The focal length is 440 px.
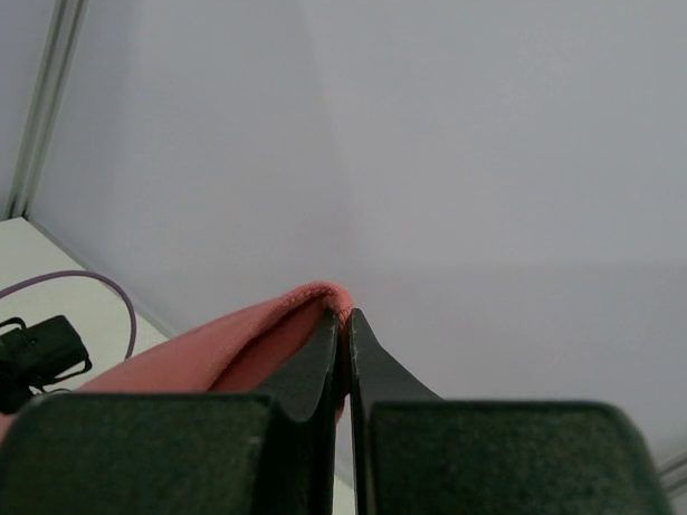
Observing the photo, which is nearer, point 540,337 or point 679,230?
point 679,230

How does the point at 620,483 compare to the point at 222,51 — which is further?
the point at 222,51

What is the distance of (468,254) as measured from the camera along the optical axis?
641 millimetres

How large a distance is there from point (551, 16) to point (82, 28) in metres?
0.721

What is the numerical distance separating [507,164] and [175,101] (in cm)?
52.8

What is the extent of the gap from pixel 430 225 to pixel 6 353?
526 mm

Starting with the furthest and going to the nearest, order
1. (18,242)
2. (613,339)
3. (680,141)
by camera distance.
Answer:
(18,242) → (613,339) → (680,141)

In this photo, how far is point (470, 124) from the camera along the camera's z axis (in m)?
0.581

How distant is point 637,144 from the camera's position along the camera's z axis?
52.4cm

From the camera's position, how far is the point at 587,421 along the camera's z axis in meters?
0.032

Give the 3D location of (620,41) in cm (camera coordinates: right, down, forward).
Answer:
(32.2, -25.1, 49.8)

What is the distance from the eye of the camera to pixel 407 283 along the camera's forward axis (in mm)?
691

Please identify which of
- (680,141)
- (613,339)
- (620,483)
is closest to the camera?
(620,483)

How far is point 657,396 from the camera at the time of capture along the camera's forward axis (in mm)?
619

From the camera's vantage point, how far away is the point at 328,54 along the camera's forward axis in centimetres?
61.2

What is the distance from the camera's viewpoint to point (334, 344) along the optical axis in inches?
4.14

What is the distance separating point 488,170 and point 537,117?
0.289 ft

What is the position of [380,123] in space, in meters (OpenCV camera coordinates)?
(0.053, -0.191, 0.621)

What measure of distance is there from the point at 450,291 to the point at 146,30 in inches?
24.75

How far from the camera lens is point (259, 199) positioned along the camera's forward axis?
725 millimetres

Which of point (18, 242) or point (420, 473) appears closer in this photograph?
point (420, 473)

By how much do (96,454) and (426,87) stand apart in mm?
619

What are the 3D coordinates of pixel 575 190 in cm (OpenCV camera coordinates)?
(30.4, -8.8, 56.4)
